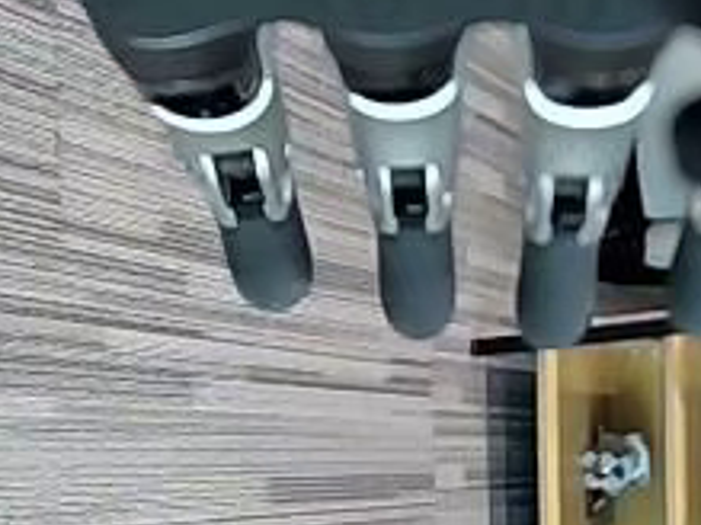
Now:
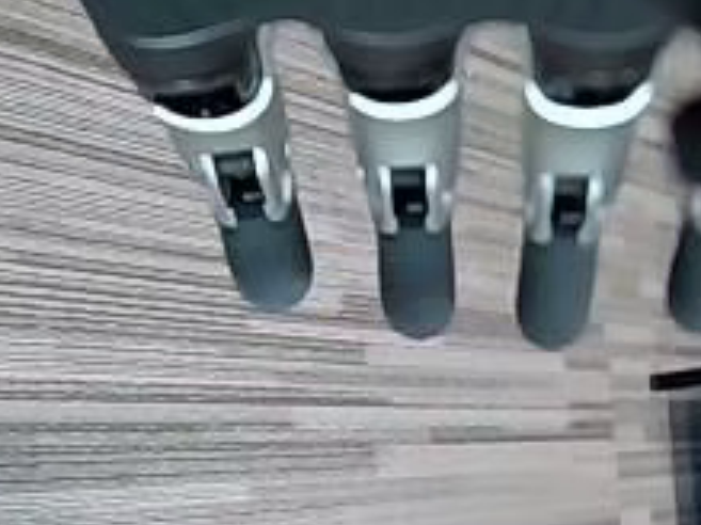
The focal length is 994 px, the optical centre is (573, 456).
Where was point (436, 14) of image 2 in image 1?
on the gripper
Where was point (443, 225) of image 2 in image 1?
on the gripper
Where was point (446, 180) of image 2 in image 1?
on the gripper
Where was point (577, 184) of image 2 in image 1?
on the gripper
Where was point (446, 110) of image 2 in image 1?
on the gripper
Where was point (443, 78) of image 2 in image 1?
on the gripper
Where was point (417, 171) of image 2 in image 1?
on the gripper
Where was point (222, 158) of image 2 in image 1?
on the gripper
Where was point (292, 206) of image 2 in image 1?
on the gripper
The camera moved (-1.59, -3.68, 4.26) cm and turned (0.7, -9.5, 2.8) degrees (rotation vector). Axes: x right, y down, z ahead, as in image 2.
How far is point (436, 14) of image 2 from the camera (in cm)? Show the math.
In image 1: it moves with the camera, so can't triangulate
Depth by eye ~ 8.0 cm
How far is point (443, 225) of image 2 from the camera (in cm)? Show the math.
In image 1: it moves with the camera, so can't triangulate
Depth by eye ~ 15.9 cm
